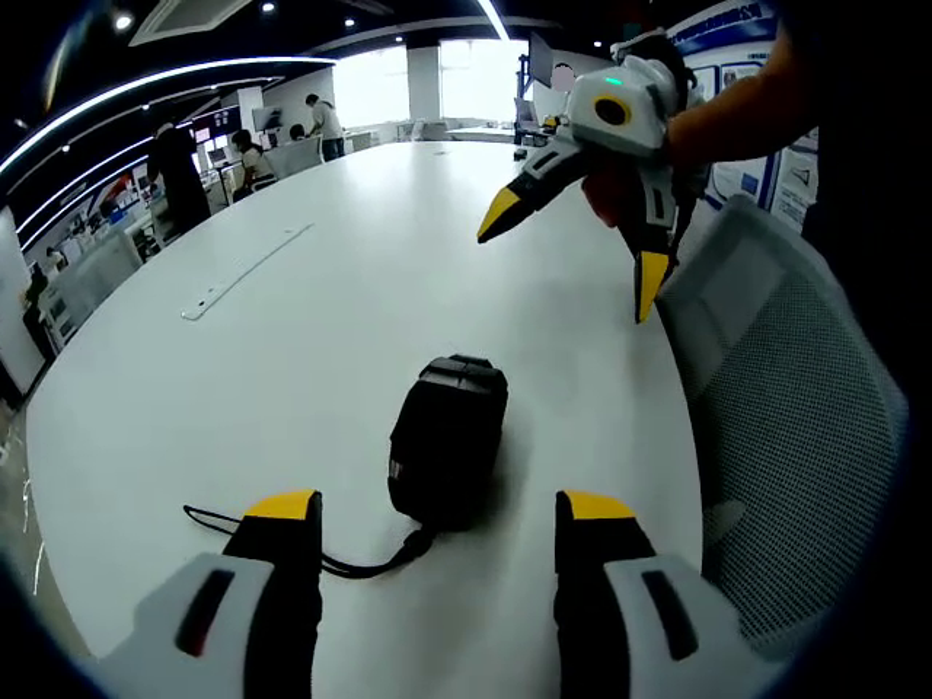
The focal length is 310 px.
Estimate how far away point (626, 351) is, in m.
0.26
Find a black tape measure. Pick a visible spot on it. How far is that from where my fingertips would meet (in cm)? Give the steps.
Where the fingertips would meet: pixel (458, 498), depth ≈ 11.6 cm
Black tape measure: pixel (447, 436), depth ≈ 11.9 cm
Ahead = object depth - fingertip depth = 11.9 - 11.6 = 0.3 cm
Right of the fingertips ≈ -0.4 cm
Down from the fingertips ≈ -2.6 cm
Distance = √(ahead² + right² + down²) = √(0.3² + (-0.4)² + (-2.6)²) = 2.6 cm
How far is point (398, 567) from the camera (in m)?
0.14
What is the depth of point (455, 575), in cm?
13.8
